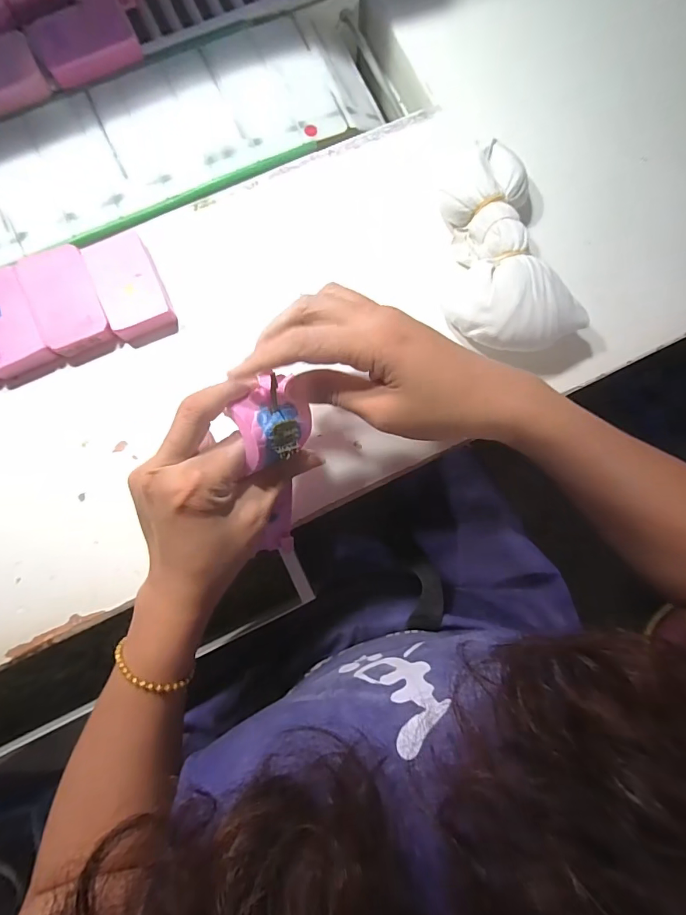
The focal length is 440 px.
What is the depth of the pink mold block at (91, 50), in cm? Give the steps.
Endpoints: (39, 62), (130, 20)
Actual size ≈ 7.7 cm
Size in the image = √((130 - 39)² + (62 - 20)²) = 100 px
Distance from the camera = focal length × actual size / size in the image = 440 × 7.7 / 100 = 33.9 cm
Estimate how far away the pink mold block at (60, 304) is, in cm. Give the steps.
Endpoints: (41, 252), (86, 360)
Actual size ≈ 8.5 cm
Size in the image = √((86 - 41)² + (360 - 252)²) = 117 px
Distance from the camera = focal length × actual size / size in the image = 440 × 8.5 / 117 = 32.0 cm
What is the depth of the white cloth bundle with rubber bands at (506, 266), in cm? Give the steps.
Endpoints: (450, 156), (534, 352)
Actual size ≈ 15.7 cm
Size in the image = √((534 - 450)² + (352 - 156)²) = 213 px
Distance from the camera = focal length × actual size / size in the image = 440 × 15.7 / 213 = 32.4 cm
